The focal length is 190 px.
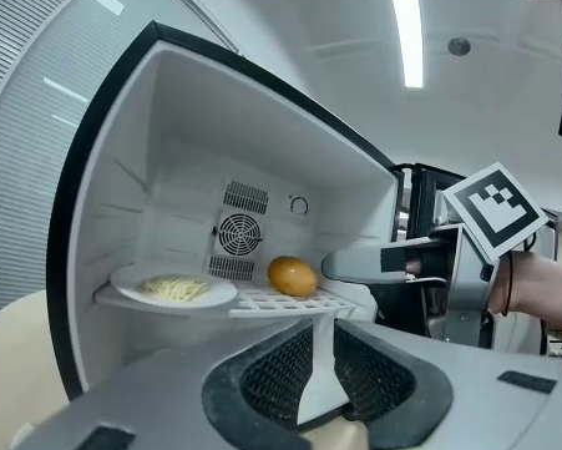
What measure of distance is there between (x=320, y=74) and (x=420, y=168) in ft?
8.057

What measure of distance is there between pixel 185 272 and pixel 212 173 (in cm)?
18.4

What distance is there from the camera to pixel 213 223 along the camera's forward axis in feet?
1.152

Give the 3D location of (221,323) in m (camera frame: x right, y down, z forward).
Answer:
(-0.121, 0.188, 0.344)

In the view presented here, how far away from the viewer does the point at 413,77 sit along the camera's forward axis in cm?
122.5

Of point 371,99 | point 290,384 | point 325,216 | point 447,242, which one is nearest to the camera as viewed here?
point 290,384

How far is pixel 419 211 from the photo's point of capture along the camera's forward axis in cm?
23.4

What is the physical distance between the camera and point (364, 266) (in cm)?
12.7

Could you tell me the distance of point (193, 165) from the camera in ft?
1.073

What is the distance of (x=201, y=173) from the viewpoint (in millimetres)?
335

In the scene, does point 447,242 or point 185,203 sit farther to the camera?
point 185,203

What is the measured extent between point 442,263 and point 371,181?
9.09 inches

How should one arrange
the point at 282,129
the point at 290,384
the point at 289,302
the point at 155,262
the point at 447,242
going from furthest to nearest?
1. the point at 155,262
2. the point at 289,302
3. the point at 282,129
4. the point at 447,242
5. the point at 290,384

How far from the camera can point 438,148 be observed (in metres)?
1.882

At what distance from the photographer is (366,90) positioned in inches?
76.64

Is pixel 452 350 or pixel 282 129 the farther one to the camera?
pixel 282 129

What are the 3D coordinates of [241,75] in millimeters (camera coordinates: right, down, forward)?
(-45, -145, 158)

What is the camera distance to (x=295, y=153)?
281mm

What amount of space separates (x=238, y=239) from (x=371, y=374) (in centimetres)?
32.3

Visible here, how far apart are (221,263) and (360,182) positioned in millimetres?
304

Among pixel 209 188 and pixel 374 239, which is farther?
pixel 209 188

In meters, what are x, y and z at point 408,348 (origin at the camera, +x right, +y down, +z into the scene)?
(0.049, 0.051, 0.056)

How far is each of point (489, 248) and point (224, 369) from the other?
159 millimetres
